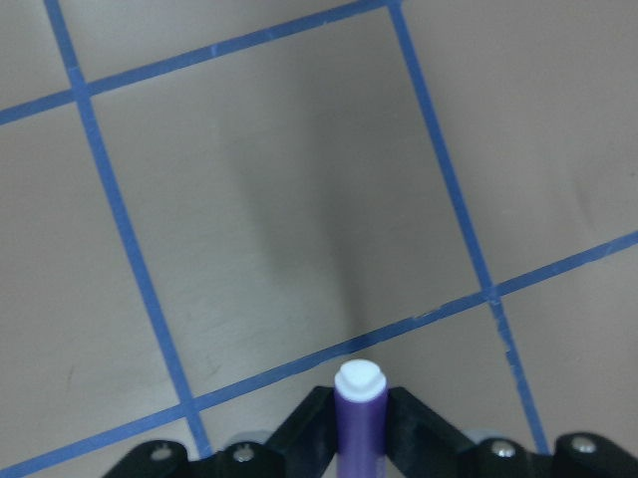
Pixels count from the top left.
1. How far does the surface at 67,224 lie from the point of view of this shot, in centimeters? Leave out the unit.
32.8
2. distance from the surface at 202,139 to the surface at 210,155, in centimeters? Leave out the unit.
1.3
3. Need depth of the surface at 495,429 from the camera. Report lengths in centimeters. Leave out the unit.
35.5
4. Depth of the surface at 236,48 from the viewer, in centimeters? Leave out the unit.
34.2
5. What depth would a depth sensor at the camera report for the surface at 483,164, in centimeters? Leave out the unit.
35.8
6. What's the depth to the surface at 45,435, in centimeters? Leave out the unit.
32.3
